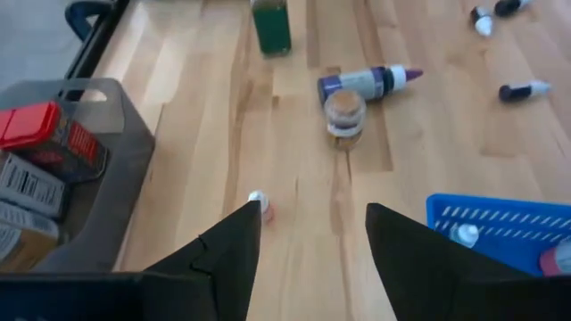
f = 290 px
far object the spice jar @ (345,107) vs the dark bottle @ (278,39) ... The dark bottle
